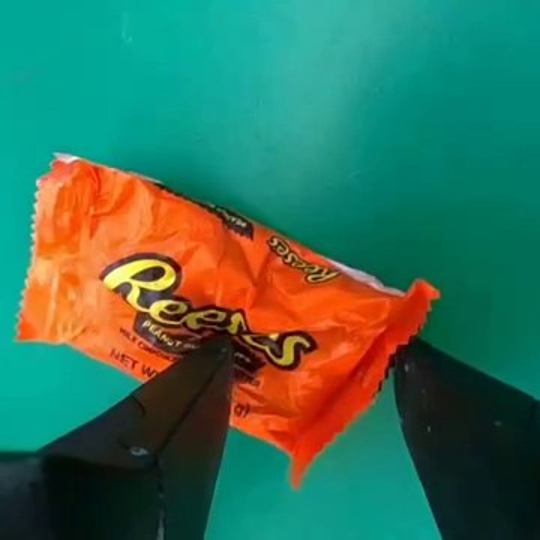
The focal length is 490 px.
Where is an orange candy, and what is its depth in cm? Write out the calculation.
Position in the image: (159, 272)
Endpoints: (36, 211), (376, 392)
Size in pixels = √((376 - 36)² + (392 - 211)²) = 385 px
True size ≈ 7.9 cm
Depth = focal length · true size / size in pixels = 490 · 7.9 / 385 = 10.1 cm
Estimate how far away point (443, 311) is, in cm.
10.0
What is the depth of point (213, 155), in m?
0.104
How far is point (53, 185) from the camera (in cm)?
9.6
